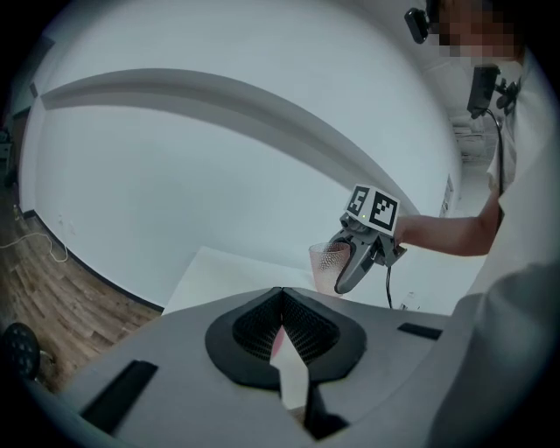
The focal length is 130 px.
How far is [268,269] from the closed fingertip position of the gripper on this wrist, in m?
0.58

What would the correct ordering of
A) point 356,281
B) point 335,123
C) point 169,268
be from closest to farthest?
1. point 356,281
2. point 335,123
3. point 169,268

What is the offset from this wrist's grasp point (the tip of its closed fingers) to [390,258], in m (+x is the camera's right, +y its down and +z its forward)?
(0.219, 0.017, 0.116)

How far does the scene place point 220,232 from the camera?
650 mm

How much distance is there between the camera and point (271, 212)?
68.2 cm

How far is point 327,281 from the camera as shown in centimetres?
22.2

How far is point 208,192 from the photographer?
1.931 feet

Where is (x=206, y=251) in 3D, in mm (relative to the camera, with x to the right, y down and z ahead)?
(-356, 128, 577)

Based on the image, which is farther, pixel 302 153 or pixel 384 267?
pixel 384 267

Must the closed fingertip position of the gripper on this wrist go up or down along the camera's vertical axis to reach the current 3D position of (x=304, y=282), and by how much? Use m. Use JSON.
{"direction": "down", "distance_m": 0.250}

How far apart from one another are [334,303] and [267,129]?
0.72m

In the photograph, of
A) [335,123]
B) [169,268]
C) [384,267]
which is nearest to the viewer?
[335,123]

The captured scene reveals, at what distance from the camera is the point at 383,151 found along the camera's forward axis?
0.56 m

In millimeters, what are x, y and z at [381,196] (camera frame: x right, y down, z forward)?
(166, -48, 189)

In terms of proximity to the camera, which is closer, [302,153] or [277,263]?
[302,153]

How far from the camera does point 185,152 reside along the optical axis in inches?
20.13

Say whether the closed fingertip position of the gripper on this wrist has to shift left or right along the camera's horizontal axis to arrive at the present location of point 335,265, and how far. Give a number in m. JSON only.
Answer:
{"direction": "right", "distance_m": 0.086}

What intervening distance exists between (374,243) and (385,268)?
50.28 inches

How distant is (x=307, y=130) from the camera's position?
0.59 m

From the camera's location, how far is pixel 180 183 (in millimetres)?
544

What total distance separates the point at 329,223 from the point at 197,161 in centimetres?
79.3

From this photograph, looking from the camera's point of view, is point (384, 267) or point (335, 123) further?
point (384, 267)

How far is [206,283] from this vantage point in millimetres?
399

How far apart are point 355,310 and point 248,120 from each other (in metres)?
0.76

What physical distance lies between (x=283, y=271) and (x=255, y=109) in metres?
0.85

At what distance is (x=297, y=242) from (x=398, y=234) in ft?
1.87

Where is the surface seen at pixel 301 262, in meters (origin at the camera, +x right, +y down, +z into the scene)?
(0.125, 0.240, 0.808)
